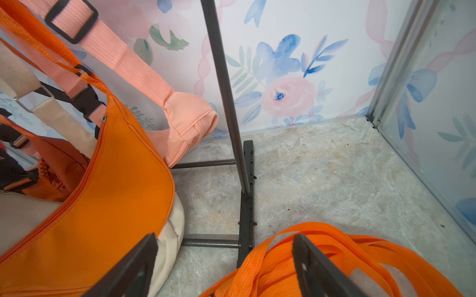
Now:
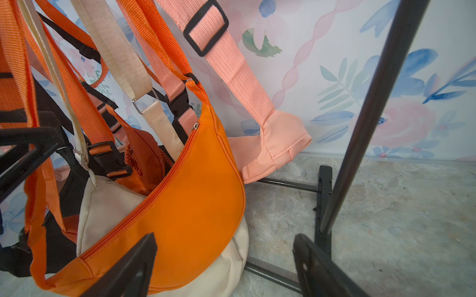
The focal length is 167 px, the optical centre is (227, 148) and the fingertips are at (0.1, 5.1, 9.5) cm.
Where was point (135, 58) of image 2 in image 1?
[8, 53]
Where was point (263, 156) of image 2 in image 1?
[172, 134]
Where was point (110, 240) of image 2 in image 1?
[14, 253]
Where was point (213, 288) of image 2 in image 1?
[156, 271]
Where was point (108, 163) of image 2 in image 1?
[3, 173]
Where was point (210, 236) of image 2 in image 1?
[141, 223]
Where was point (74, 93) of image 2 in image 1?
out of view
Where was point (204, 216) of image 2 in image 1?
[131, 205]
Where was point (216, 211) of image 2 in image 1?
[144, 198]
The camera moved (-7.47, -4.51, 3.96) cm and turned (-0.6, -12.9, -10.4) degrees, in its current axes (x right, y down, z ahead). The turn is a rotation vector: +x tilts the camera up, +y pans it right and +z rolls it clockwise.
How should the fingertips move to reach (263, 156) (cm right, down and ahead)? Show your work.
Same point in image 1: (172, 134)
Lens distortion: small
Corrected for the turn = (172, 134) rotated by (0.6, 12.9, 10.4) degrees = (215, 127)
Disparity in x = 215 - 263 = -48 px
Pixels from centre = 215 - 227 = -12 px
Depth = (focal length · move right - pixels from centre · move ahead) / disparity = (167 · (-7.47) - (-12) · 3.96) / (-48) = (-1247.49 - (-47.52)) / (-48) = -1199.97 / (-48) = 25.0 cm
Right of the camera = (x - centre x) · depth / focal length = (263 - 227) · 25.0 / 167 = 5.4 cm
Down from the camera = (y - centre y) · depth / focal length = (156 - 148) · 25.0 / 167 = 1.2 cm
Offset = (right, down, depth) - fingertips = (5.4, 1.2, 25.0) - (0.1, 5.1, 9.5) = (5.3, -3.9, 15.5) cm
Between the fingers? no
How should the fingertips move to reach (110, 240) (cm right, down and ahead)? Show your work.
Same point in image 1: (14, 253)
Lens distortion: small
Corrected for the turn = (14, 253) rotated by (0.6, 12.9, 10.4) degrees = (82, 200)
Disparity in y = 200 - 240 = -40 px
Pixels from centre = 200 - 148 = 52 px
Depth = (focal length · move down - pixels from centre · move ahead) / disparity = (167 · (-4.51) - 52 · 3.96) / (-40) = (-753.17 - 205.92) / (-40) = -959.09 / (-40) = 24.0 cm
Right of the camera ≈ -16.8 cm
Down from the camera ≈ 12.3 cm
Offset = (right, down, depth) - fingertips = (-16.8, 12.3, 24.0) - (0.1, 5.1, 9.5) = (-16.9, 7.2, 14.5) cm
Between the fingers? no
